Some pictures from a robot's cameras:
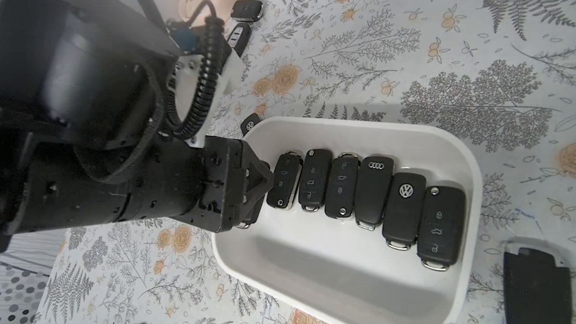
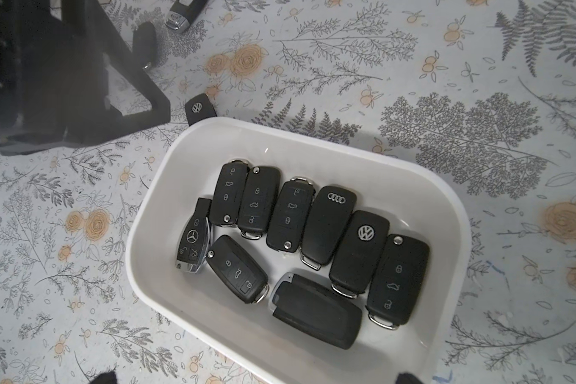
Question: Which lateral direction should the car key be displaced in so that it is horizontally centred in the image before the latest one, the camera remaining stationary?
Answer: left

